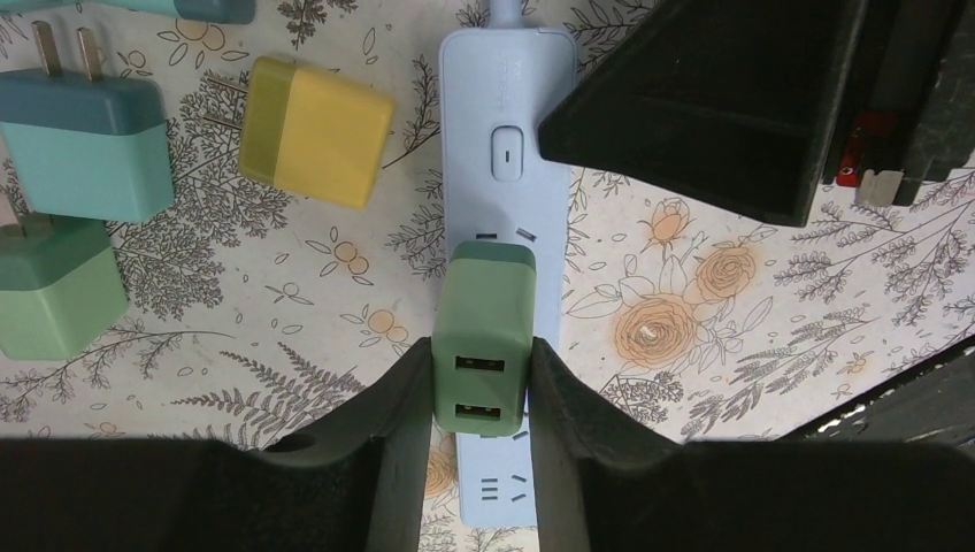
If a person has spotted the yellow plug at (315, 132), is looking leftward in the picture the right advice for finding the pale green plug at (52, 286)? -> yes
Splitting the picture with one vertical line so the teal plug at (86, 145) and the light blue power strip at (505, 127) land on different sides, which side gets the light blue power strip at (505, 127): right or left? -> right
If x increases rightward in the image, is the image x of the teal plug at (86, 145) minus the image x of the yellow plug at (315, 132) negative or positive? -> negative
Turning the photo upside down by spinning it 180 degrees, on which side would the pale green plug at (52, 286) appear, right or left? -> right
